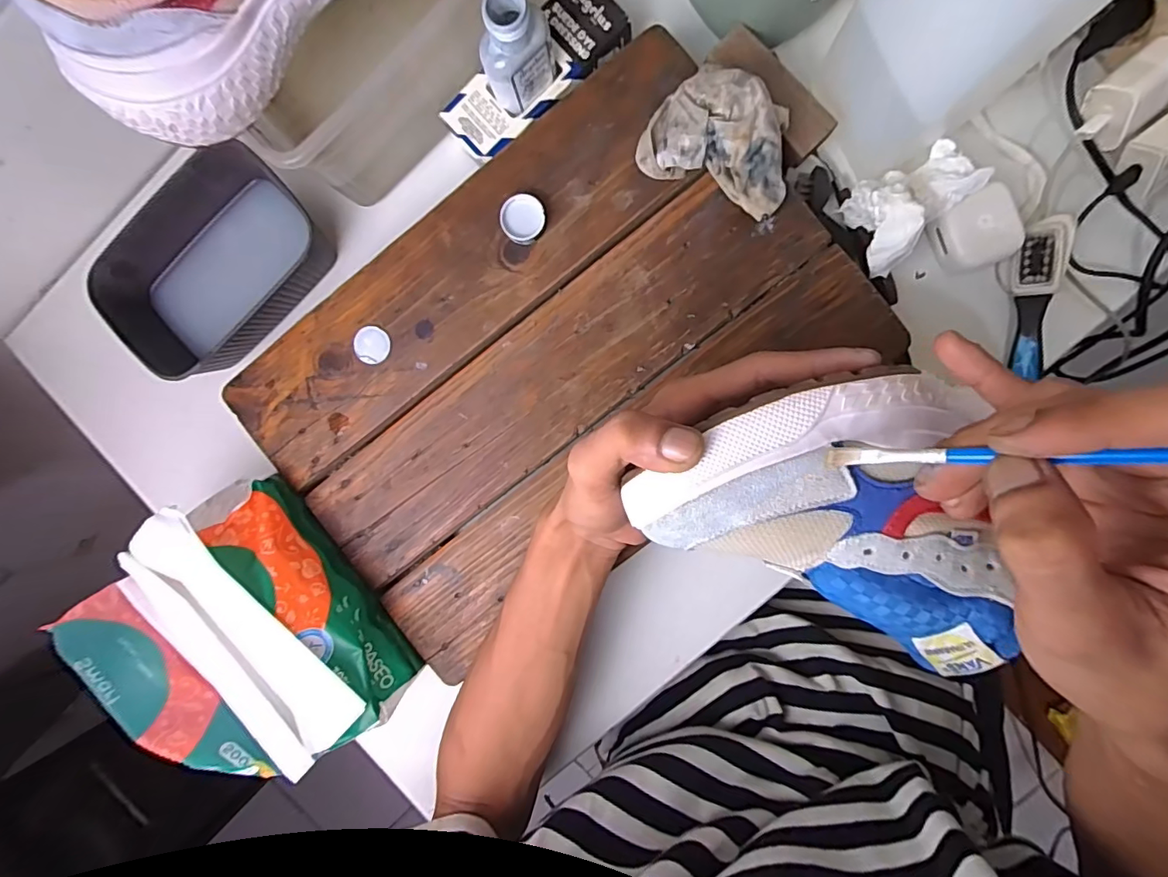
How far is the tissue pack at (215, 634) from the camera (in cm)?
34.4
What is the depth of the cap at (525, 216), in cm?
35.1
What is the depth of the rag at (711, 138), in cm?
32.6
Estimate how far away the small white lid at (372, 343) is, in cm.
36.8
